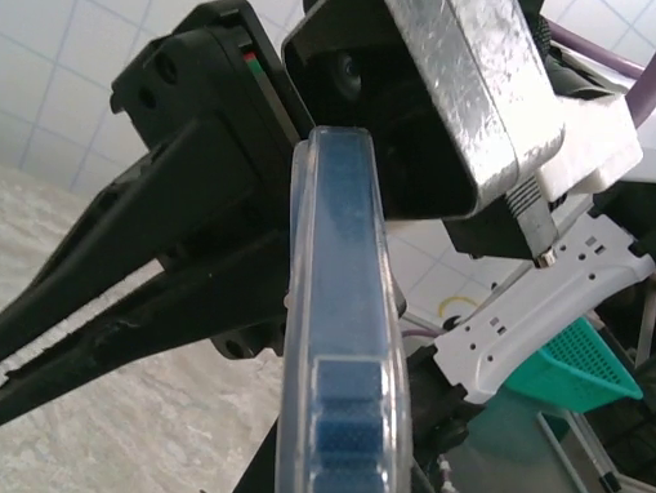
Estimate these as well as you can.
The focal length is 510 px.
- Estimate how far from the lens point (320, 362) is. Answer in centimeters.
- 5.3 cm
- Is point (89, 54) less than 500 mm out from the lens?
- no
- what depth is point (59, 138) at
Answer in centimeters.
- 64.4 cm
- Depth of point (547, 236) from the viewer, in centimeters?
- 9.3 cm
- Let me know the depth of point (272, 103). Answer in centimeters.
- 12.6 cm
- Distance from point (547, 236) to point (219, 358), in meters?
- 0.486 m
